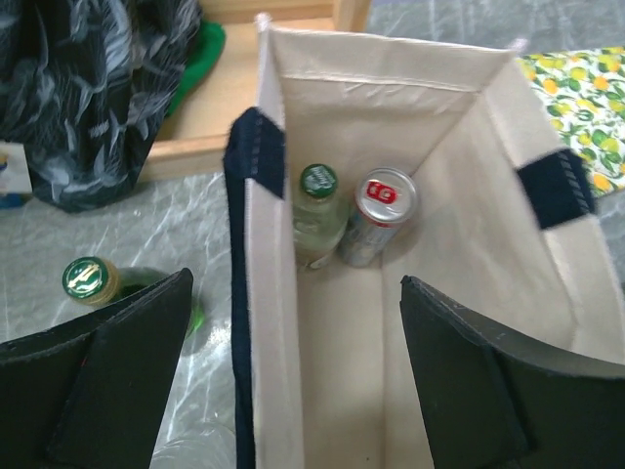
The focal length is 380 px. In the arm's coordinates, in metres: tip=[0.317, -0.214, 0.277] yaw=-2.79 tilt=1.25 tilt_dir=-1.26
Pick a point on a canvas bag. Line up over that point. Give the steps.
Canvas bag: pixel (504, 236)
Where the gripper would land: (289, 301)
Offset right in the image ≈ 0.130 m
Offset up in the image ≈ 0.047 m
Image right, in the arm's axes = (cos(yaw), sin(yaw)) = (cos(-2.79), sin(-2.79)) = (-0.939, -0.344)
Image up, in the arm's axes = (-sin(yaw), cos(yaw)) = (0.344, -0.939)
Move = offset right × image right + offset up × image up = 0.130 × (-0.939, -0.344) + 0.047 × (0.344, -0.939) = (-0.106, -0.089) m
Target = tip + move = (0.317, -0.214) + (-0.106, -0.089) = (0.211, -0.303) m
Length of the move = √((-0.106)² + (-0.089)²) = 0.138 m
Lined up before the move (within 0.02 m)? 0.138 ≥ 0.02, so no
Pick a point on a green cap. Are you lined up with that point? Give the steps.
Green cap: pixel (317, 181)
Where the gripper would land: (289, 301)
Offset right in the image ≈ 0.021 m
Offset up in the image ≈ 0.097 m
Image right, in the arm's axes = (cos(yaw), sin(yaw)) = (cos(-2.79), sin(-2.79)) = (-0.939, -0.344)
Image up, in the arm's axes = (-sin(yaw), cos(yaw)) = (0.344, -0.939)
Move = offset right × image right + offset up × image up = 0.021 × (-0.939, -0.344) + 0.097 × (0.344, -0.939) = (0.014, -0.098) m
Target = tip + move = (0.317, -0.214) + (0.014, -0.098) = (0.331, -0.312) m
Length of the move = √(0.014² + (-0.098)²) = 0.099 m
Lined up (within 0.02 m)? 0.099 ≥ 0.02, so no
